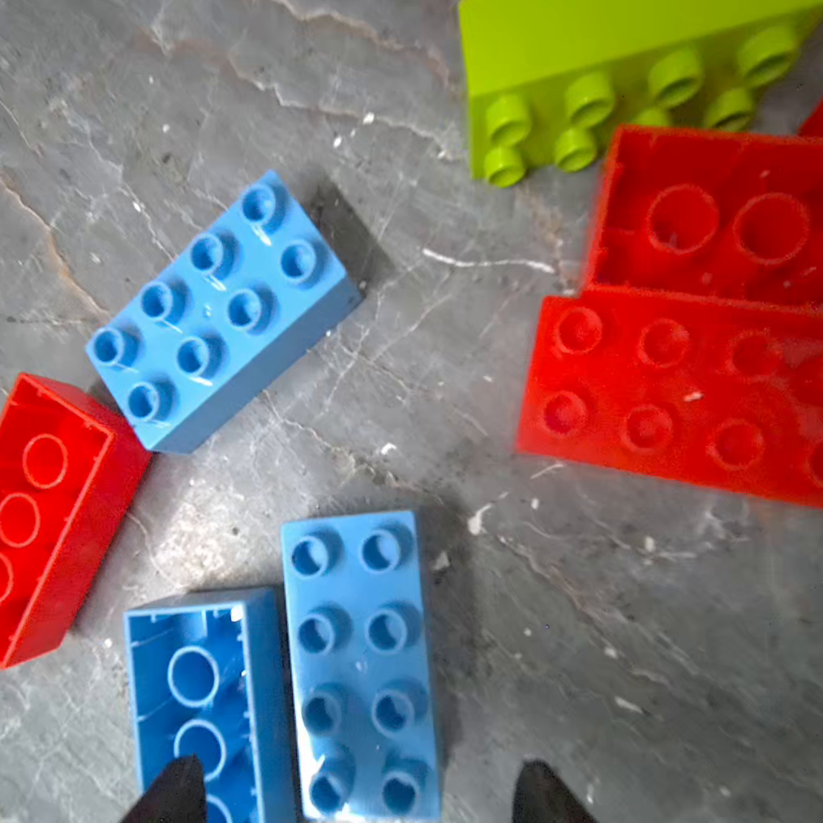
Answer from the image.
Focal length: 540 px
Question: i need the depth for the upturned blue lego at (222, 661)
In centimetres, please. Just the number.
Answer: 12.9

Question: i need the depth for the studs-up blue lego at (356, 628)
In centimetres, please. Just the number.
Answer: 12.2

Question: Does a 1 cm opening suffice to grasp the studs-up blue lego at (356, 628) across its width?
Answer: no

